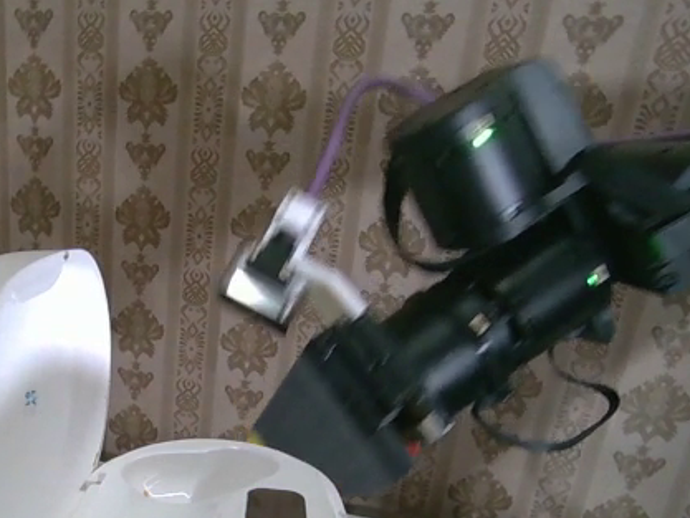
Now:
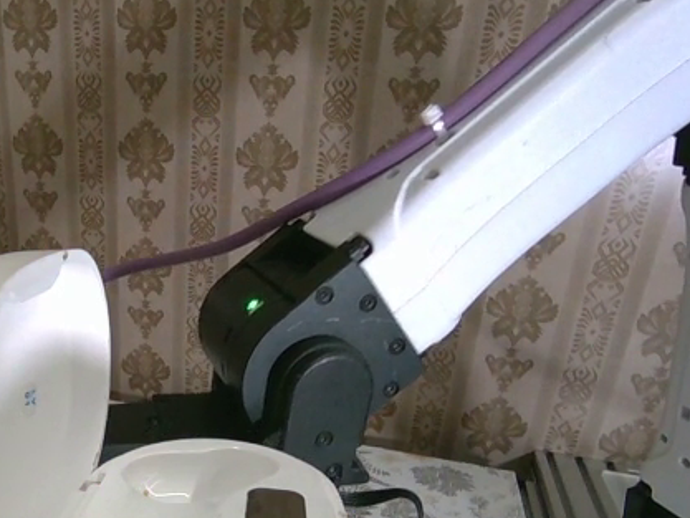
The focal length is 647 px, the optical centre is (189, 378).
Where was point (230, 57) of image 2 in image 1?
[228, 132]
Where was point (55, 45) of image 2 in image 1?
[57, 113]
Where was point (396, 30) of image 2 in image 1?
[387, 116]
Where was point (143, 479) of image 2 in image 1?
moved
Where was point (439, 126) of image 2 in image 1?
moved
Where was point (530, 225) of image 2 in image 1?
moved
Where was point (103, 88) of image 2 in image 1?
[103, 155]
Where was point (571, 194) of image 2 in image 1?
moved
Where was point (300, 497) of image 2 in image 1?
on the gripper
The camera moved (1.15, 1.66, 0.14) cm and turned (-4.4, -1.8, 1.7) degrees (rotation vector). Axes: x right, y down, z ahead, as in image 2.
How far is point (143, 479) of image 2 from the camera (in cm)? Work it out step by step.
In image 1: it moved, so can't triangulate
Depth by eye ≈ 9.6 cm
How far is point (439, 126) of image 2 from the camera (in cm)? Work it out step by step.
In image 1: it moved, so can't triangulate
Depth by eye ≈ 24.2 cm
